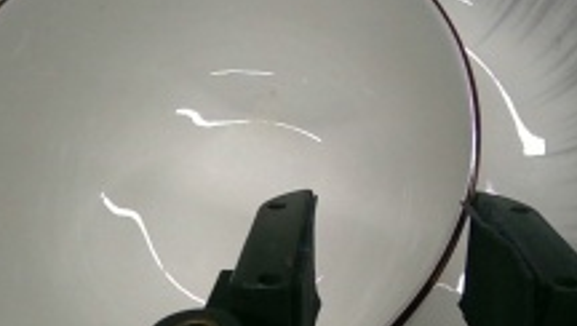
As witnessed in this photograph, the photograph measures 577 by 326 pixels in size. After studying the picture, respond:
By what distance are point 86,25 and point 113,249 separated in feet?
0.20

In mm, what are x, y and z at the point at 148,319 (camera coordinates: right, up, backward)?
(-39, -44, -164)

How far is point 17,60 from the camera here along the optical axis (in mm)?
146

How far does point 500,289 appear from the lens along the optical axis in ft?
0.27

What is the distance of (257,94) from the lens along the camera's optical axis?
181 millimetres

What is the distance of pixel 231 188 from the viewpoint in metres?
0.18

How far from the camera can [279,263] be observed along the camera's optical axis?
0.08 m

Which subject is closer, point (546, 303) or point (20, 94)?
point (546, 303)

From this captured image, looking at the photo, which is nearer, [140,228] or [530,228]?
[530,228]

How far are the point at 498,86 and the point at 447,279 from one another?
0.07 meters

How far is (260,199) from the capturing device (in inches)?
7.17

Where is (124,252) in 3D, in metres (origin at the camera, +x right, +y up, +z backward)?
(-0.047, -0.026, -0.171)

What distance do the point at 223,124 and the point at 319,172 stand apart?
0.110ft

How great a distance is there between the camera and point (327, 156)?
0.592ft

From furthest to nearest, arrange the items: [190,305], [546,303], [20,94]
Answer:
[190,305]
[20,94]
[546,303]

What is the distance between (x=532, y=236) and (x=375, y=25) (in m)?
0.08

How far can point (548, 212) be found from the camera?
161 mm

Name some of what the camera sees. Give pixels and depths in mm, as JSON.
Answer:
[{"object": "plate", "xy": [564, 100], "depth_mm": 170}]
